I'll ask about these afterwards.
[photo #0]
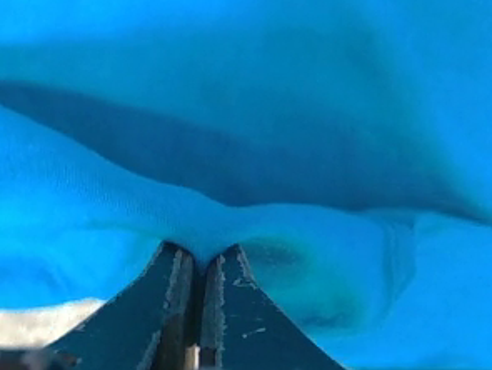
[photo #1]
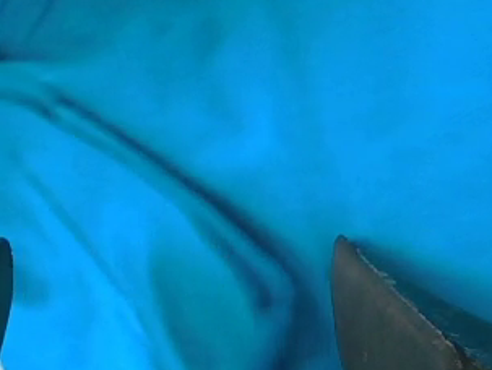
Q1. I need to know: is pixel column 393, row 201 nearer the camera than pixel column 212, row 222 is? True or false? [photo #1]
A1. True.

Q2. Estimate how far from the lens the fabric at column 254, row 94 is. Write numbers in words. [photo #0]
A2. Two hundred seventeen millimetres.

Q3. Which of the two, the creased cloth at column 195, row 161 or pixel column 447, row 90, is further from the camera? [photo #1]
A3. The creased cloth at column 195, row 161.

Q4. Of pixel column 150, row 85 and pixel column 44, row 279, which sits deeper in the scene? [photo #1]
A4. Pixel column 44, row 279.

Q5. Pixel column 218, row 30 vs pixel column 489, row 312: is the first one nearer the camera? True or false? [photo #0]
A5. True.

